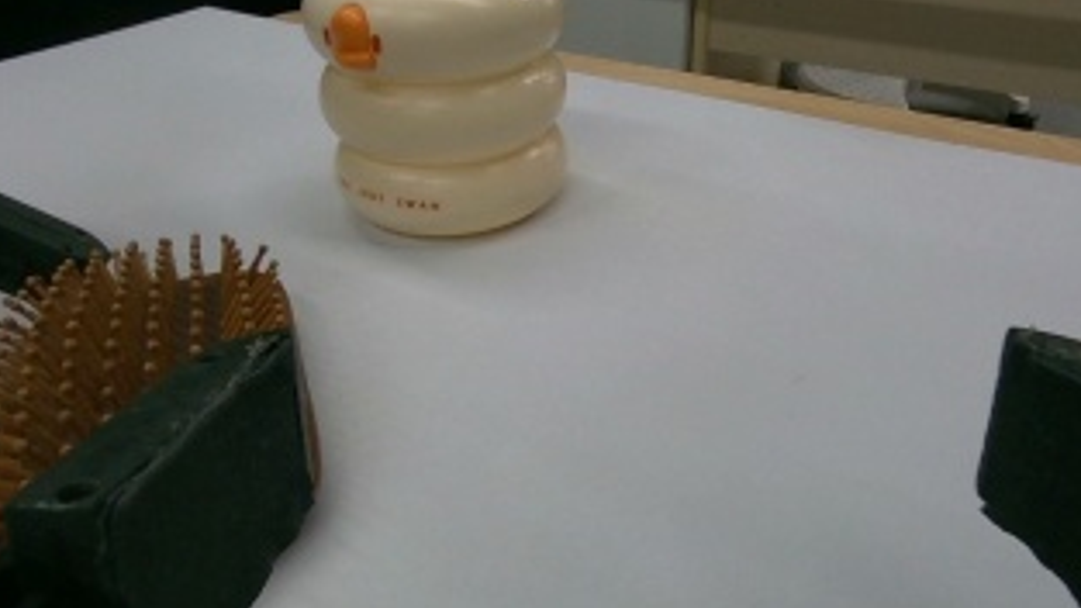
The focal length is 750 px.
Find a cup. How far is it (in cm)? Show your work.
Position in the image: (440, 88)
Edges: (322, 96), (564, 86)
Size in pixels = √((564 - 322)² + (96 - 86)²) = 242 px
Actual size ≈ 9.5 cm
Depth = focal length · actual size / size in pixels = 750 · 9.5 / 242 = 29.4 cm
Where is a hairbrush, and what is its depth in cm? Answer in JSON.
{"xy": [105, 350], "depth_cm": 21.0}
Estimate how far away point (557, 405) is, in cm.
23.0
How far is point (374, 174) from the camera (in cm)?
29.9
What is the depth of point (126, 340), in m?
0.215
